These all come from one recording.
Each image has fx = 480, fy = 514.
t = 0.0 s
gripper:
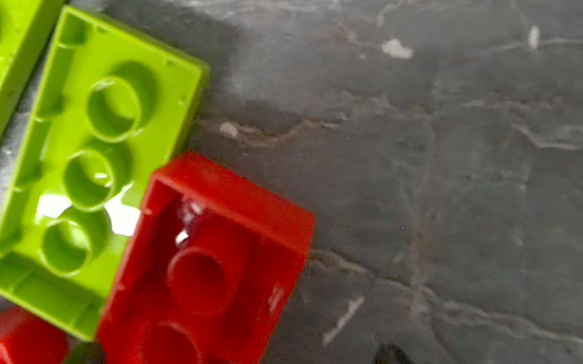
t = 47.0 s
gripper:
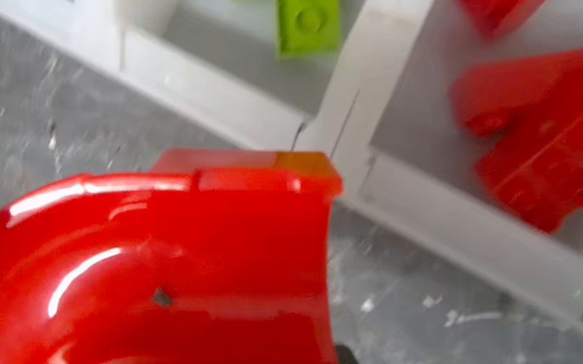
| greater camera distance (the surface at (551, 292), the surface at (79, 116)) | surface at (79, 116) |
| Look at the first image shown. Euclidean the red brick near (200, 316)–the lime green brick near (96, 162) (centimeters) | 3.9 |
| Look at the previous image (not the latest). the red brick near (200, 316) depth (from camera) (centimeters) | 9.5 |
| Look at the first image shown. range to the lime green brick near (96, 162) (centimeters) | 10.3 |
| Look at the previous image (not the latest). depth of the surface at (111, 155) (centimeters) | 10.0 |
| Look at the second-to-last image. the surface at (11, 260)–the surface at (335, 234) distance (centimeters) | 7.7 |
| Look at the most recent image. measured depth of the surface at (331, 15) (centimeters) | 22.8 |
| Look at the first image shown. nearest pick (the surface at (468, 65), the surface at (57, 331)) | surface at (468, 65) |
